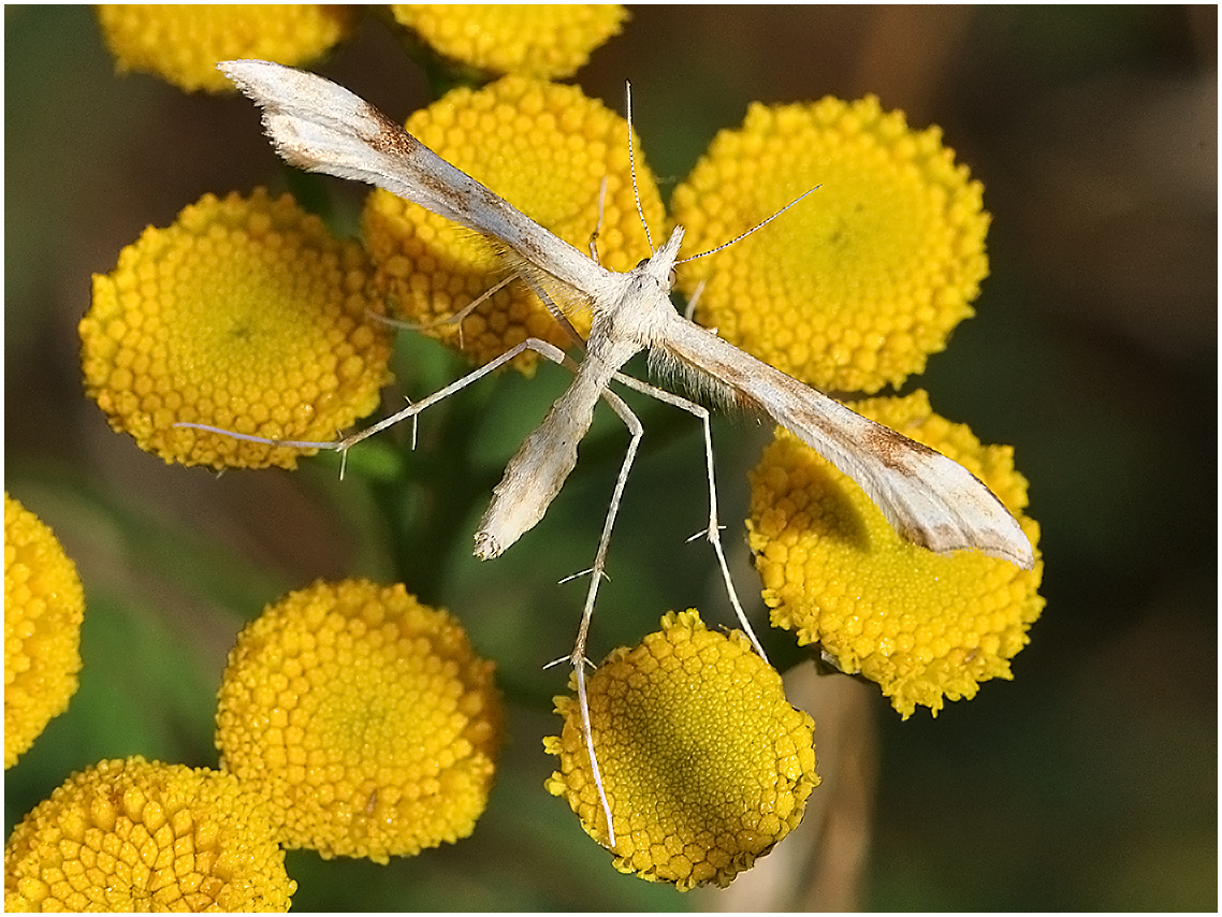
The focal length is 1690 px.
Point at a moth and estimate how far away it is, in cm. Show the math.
Position in the image: (614, 335)
Opposite edges: (223, 72), (1024, 567)
Size in pixels = √((1024 - 223)² + (567 - 72)²) = 942 px
Actual size ≈ 2.5 cm
Distance from the camera = focal length × actual size / size in pixels = 1690 × 2.5 / 942 = 4.5 cm
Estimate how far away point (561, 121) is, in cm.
4.8
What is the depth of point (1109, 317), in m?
0.055
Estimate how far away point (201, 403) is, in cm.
4.7
